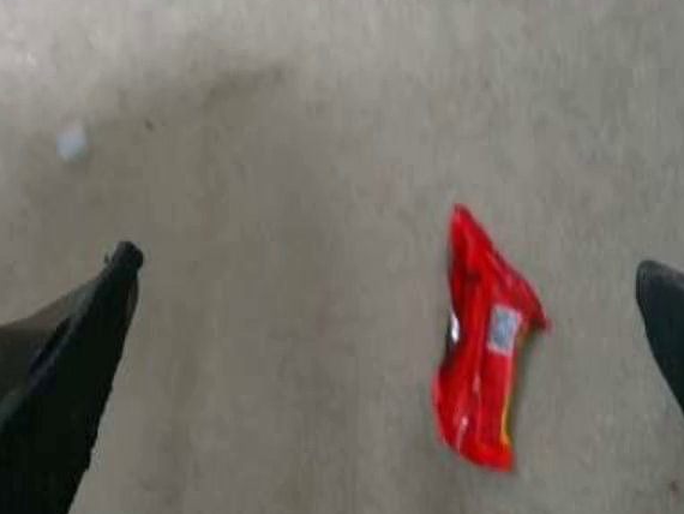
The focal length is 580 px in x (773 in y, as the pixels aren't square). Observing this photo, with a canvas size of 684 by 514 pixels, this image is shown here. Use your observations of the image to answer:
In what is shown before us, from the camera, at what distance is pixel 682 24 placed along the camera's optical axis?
0.273 m

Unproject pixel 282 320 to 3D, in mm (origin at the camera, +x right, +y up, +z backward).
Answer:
(-27, -22, -263)

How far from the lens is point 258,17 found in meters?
0.328

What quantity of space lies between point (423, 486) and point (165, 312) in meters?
0.134

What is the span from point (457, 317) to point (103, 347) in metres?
0.156

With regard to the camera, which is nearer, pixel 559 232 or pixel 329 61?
pixel 559 232

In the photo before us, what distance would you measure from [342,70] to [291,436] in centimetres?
14.3

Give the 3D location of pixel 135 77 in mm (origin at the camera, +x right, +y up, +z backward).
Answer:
(-116, 74, -332)

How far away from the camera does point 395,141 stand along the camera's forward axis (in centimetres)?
28.3

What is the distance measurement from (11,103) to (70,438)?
30.4 cm

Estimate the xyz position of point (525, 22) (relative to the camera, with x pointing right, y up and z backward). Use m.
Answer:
(0.089, 0.086, -0.291)

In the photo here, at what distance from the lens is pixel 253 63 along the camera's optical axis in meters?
0.318

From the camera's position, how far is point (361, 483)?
9.09 inches

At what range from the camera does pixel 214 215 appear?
29.0 cm

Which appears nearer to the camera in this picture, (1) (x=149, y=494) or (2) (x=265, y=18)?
(1) (x=149, y=494)

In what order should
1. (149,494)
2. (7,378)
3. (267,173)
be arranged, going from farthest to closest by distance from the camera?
1. (267,173)
2. (149,494)
3. (7,378)

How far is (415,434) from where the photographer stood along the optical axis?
23.3cm

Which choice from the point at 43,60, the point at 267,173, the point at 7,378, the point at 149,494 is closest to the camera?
the point at 7,378

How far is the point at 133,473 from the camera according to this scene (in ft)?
0.825

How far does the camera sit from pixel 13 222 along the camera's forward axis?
313 mm

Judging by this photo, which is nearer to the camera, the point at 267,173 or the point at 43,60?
the point at 267,173

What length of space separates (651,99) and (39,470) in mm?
267

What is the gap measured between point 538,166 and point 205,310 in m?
0.159
